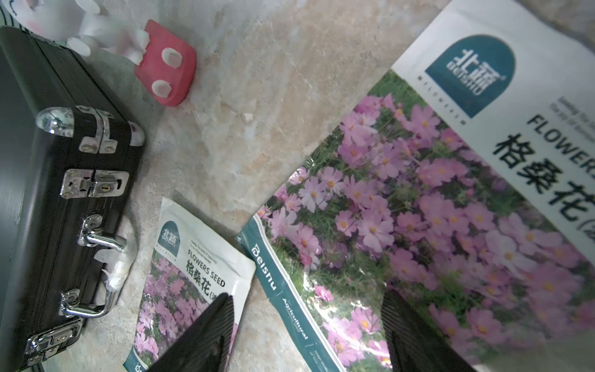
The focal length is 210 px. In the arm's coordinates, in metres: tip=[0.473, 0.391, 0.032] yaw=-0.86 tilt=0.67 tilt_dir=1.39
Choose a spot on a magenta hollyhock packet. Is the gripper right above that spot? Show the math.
Magenta hollyhock packet: at (199, 267)
Where the gripper would land: (323, 283)
Offset right in the picture ≈ -0.096 m
Offset up in the picture ≈ -0.006 m, after correcting for the viewing angle (in raw pixels, the point is above the landing spot)
Picture right, in the arm's axes = (cos(yaw), sin(yaw)) = (cos(-0.86), sin(-0.86)) = (0.652, -0.758)
Picture up, in the arm's axes = (-sin(yaw), cos(yaw)) = (0.758, 0.652)
Move = offset right × picture right + offset up × picture up = -0.096 × (0.652, -0.758) + (-0.006) × (0.758, 0.652) = (-0.067, 0.069) m
Goal = tip + move = (0.473, 0.391) + (-0.067, 0.069) = (0.406, 0.460) m
Length of the move = √((-0.067)² + 0.069²) = 0.096 m
Lined up (within 0.02 m)? 0.096 ≥ 0.02, so no
